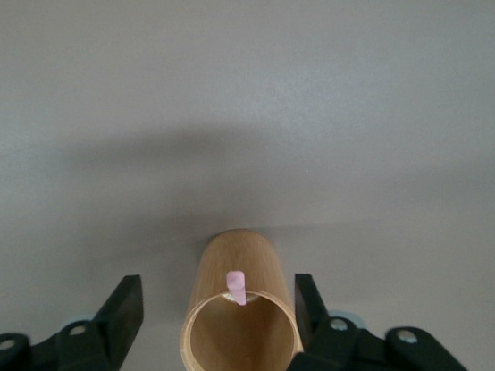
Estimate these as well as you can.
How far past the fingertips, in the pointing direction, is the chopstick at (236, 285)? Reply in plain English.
Around 6.9 cm forward.
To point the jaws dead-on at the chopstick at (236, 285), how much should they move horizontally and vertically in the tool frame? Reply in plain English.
Move the gripper 0.8 cm right and 3.3 cm down.
